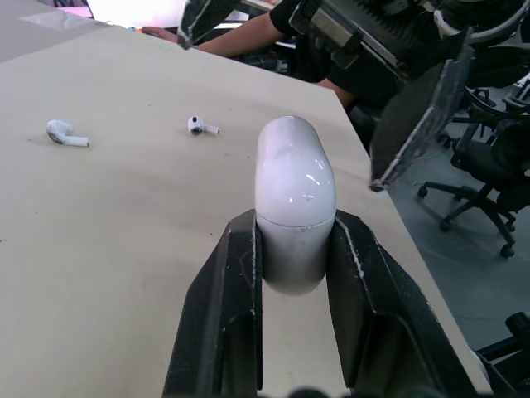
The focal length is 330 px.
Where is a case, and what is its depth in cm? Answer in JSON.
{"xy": [294, 208], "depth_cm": 7.4}
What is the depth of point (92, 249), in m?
0.160
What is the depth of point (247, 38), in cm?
89.2
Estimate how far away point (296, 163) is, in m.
0.079
